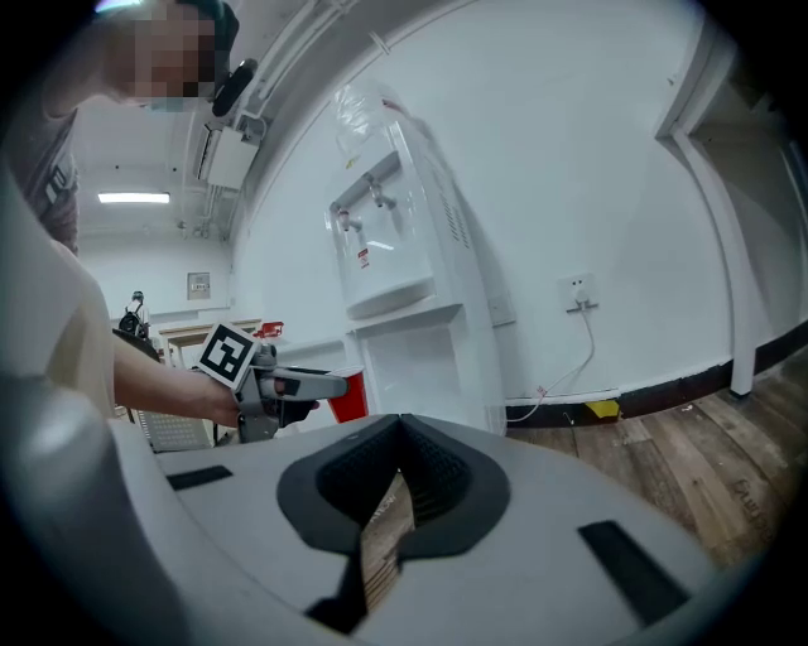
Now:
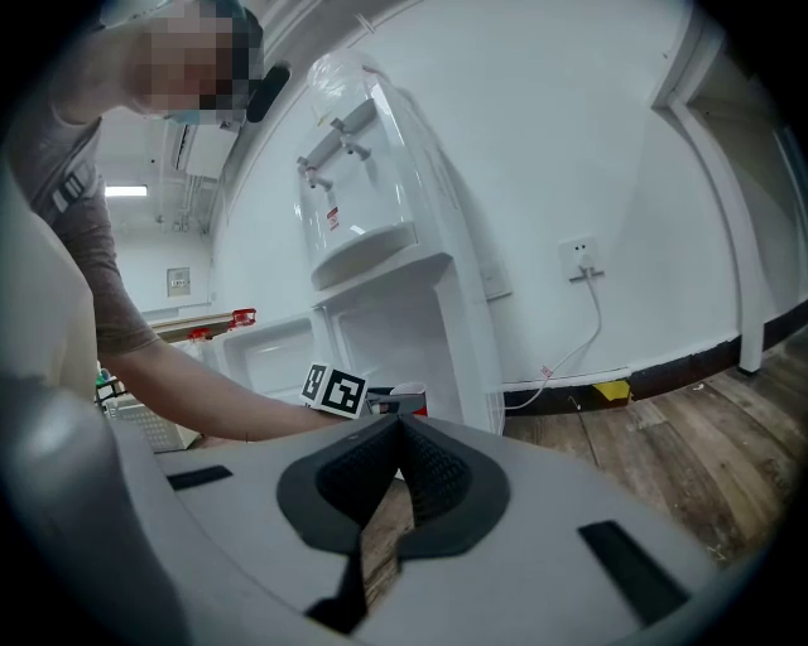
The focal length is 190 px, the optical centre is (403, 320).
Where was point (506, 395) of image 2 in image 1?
[508, 409]
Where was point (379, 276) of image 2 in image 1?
[404, 317]
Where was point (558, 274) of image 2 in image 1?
[556, 305]
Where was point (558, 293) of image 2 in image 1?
[556, 322]
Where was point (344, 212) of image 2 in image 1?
[373, 254]
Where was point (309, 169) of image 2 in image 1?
[342, 213]
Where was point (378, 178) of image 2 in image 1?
[402, 229]
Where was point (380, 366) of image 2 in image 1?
[399, 381]
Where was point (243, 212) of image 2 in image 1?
[264, 224]
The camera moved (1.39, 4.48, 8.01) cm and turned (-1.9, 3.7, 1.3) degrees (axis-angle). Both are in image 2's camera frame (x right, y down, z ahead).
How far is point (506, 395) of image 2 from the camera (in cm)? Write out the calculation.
Match in image 1: (508, 409)
Lens distortion: too large to triangulate
Estimated depth: about 44.9 cm
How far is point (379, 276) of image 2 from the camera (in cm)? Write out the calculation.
Match in image 1: (404, 317)
Lens distortion: small
With the camera's turn undone = (404, 317) rotated by (1.9, -3.7, -1.3) degrees = (392, 311)
Disparity in y = 311 - 276 = 35 px
Pixels from centre = 311 - 320 = -9 px
Depth = (focal length * move down - pixels from centre * move ahead) / disparity = (190 * 4.48 - (-9) * 8.01) / 35 = (851.2 - (-72.09)) / 35 = 923.29 / 35 = 26.4 cm
